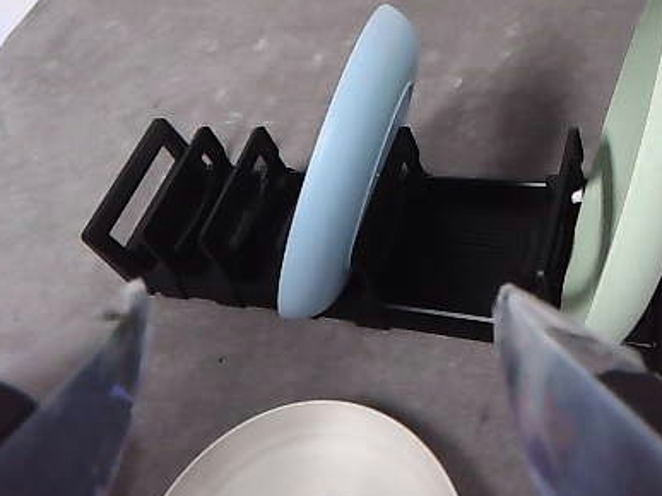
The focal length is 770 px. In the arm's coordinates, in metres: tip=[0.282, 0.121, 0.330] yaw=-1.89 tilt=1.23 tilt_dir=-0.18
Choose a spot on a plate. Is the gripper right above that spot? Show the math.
Plate: at (298, 460)
Going straight down, the gripper lands: below the image
Error right in the image: about -0.125 m
Error up in the image: about 0.136 m
Image right, in the arm's axes = (cos(yaw), sin(yaw)) = (cos(-1.89), sin(-1.89)) = (-0.314, -0.949)
Image up, in the arm's axes = (-sin(yaw), cos(yaw)) = (0.949, -0.314)
Move = error right * image right + error up * image up = -0.125 * (-0.314, -0.949) + 0.136 * (0.949, -0.314) = (0.168, 0.076) m
New position = tip + move = (0.282, 0.121) + (0.168, 0.076) = (0.450, 0.197) m
Length of the move = sqrt(0.168^2 + 0.076^2) = 0.184 m
Lined up (within 0.02 m)? 0.184 >= 0.02, so no
